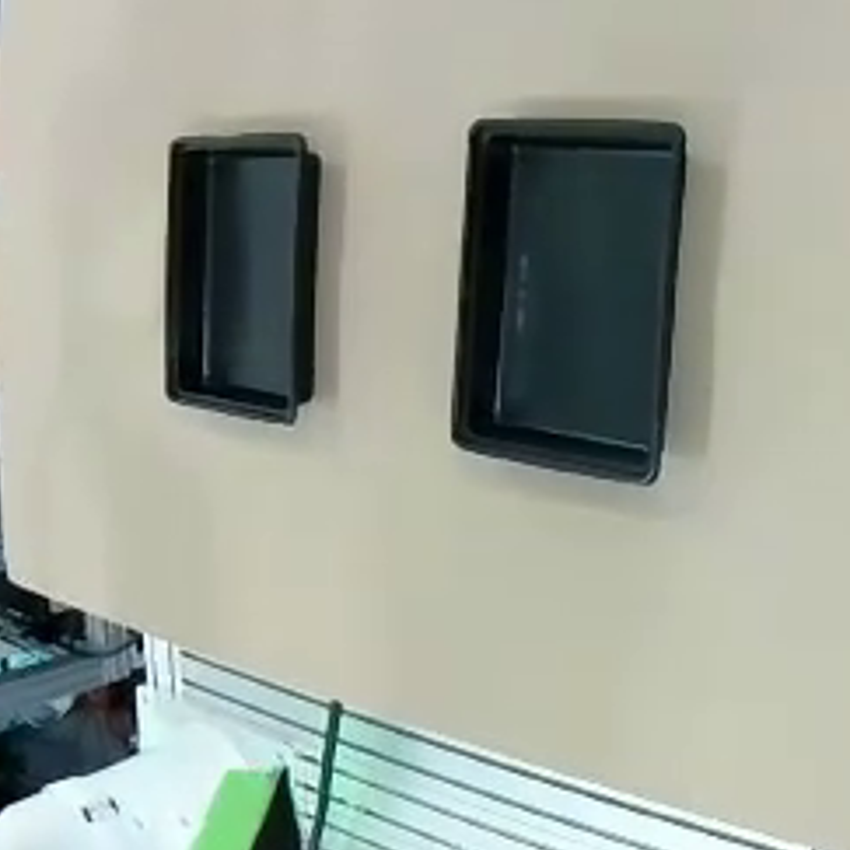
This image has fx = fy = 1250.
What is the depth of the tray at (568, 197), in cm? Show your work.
Real size ≈ 19.2 cm
Edge pixels: (555, 469), (580, 120)
Size in the image = √((580 − 555)² + (469 − 120)²) = 350 px
Distance = focal length × real size ÷ size in the image = 1250 × 19.2 ÷ 350 = 68.6 cm
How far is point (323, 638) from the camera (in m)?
0.855
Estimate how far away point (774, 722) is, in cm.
66.9
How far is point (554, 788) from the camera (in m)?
0.940
